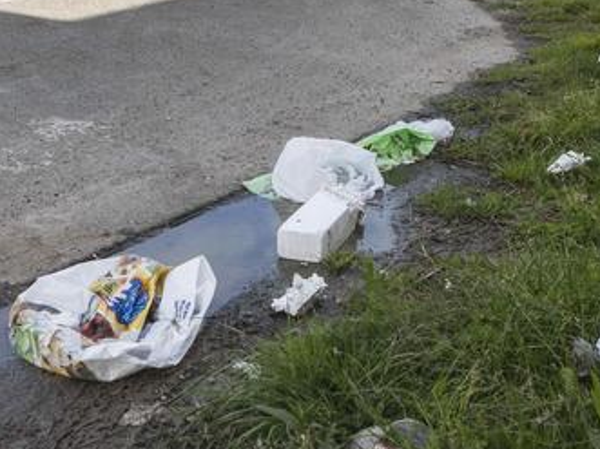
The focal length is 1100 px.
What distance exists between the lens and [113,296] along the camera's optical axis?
3376 millimetres

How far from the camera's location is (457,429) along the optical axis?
8.53ft

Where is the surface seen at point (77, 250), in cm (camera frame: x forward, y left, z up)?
(381, 78, -9)

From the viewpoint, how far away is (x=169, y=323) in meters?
3.31

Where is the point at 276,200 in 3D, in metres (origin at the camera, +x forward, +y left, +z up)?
(4.48, 0.10, 0.10)

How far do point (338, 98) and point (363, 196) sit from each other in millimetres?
1454

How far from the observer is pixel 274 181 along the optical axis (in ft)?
14.8

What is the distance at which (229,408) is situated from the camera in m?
2.84

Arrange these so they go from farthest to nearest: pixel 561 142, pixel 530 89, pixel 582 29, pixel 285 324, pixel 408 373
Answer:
pixel 582 29, pixel 530 89, pixel 561 142, pixel 285 324, pixel 408 373

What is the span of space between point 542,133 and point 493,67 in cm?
150

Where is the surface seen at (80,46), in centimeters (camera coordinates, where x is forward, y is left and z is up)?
(634, 128, 105)

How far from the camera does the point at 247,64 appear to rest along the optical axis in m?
6.26

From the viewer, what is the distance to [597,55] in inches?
255

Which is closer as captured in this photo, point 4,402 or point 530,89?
point 4,402

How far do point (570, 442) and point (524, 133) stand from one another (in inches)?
106

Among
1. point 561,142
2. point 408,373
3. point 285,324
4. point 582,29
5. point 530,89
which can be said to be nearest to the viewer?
point 408,373

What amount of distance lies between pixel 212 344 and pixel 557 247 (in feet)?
4.23

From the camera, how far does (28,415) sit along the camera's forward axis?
2871 millimetres

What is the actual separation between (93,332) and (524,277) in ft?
4.28

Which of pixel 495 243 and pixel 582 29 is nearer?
pixel 495 243

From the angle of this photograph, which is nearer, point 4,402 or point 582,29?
point 4,402

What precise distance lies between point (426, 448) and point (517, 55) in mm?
4707

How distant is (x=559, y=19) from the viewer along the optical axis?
782 centimetres
